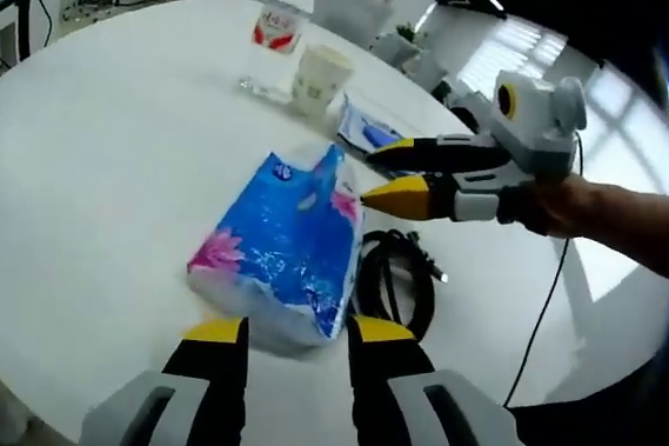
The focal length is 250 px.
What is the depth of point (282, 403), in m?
0.120
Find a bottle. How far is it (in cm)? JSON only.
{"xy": [289, 7], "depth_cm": 22.6}
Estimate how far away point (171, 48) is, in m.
0.290
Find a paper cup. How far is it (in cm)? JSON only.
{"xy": [326, 70], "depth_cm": 27.4}
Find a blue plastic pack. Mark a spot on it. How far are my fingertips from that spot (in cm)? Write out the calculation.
Where the fingertips would meet: at (306, 295), depth ≈ 12.4 cm
Blue plastic pack: at (276, 264), depth ≈ 14.6 cm
Forward = object depth − fingertip depth = 14.6 − 12.4 = 2.2 cm
Right of the fingertips ≈ -1.8 cm
Down from the fingertips ≈ -1.2 cm
Total distance = √(forward² + right² + down²) = √(2.2² + (-1.8)² + (-1.2)²) = 3.1 cm
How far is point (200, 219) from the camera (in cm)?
17.4
